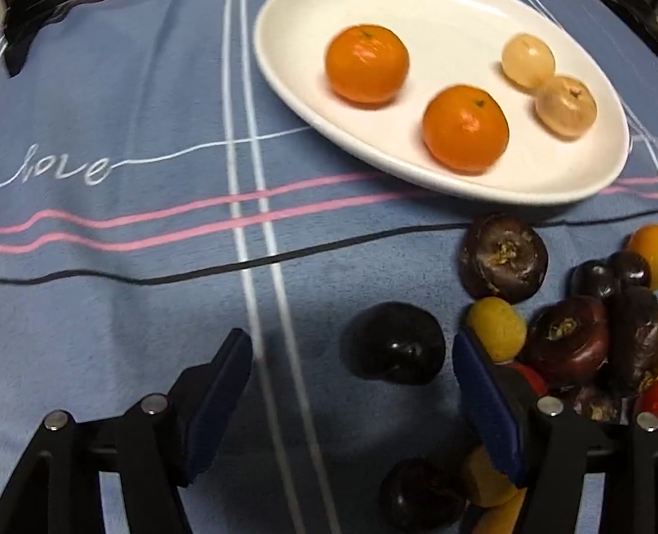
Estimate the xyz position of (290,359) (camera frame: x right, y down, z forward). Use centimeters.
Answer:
(-1.6, 3.8, 14.4)

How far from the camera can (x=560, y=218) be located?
172mm

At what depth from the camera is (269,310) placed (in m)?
0.151

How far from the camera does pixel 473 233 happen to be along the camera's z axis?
0.151 meters

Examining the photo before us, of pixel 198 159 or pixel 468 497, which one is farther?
pixel 198 159

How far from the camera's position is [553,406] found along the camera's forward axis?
70mm

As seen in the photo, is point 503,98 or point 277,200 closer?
point 277,200

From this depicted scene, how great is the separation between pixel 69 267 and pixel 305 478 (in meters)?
0.142

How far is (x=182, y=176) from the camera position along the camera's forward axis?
17.2 centimetres

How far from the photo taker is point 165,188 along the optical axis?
169 mm

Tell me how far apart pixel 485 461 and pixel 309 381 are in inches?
2.97

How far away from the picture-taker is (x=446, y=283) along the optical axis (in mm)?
158

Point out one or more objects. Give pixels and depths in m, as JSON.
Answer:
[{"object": "white oval plate", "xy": [469, 0], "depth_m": 0.235}, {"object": "dark round fruit", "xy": [398, 343], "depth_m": 0.126}, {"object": "blue cloth", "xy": [85, 284], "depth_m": 0.141}]

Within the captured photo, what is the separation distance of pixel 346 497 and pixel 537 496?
94 mm

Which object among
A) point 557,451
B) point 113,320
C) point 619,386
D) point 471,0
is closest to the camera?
point 557,451

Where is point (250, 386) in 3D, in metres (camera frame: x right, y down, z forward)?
(-0.032, 0.048, 0.139)

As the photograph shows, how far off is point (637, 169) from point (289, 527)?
0.310 meters

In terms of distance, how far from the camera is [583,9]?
27.6cm
